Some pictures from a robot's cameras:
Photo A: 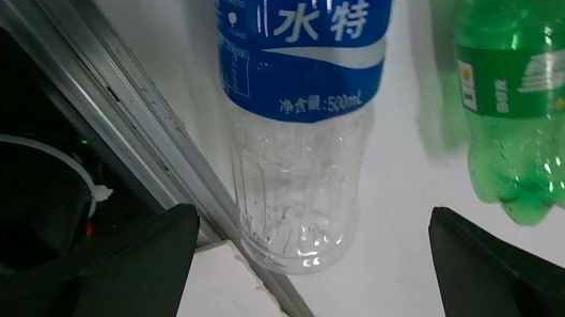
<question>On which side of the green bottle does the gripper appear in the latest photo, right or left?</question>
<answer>left</answer>
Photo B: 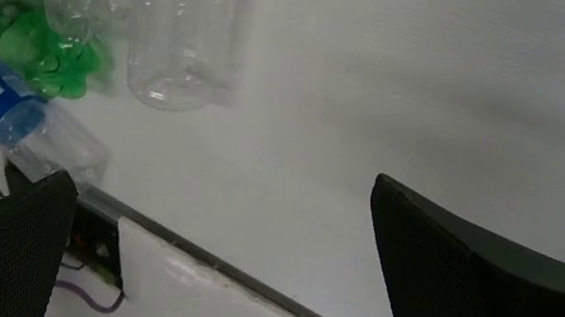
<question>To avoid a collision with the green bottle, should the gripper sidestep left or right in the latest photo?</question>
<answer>right</answer>
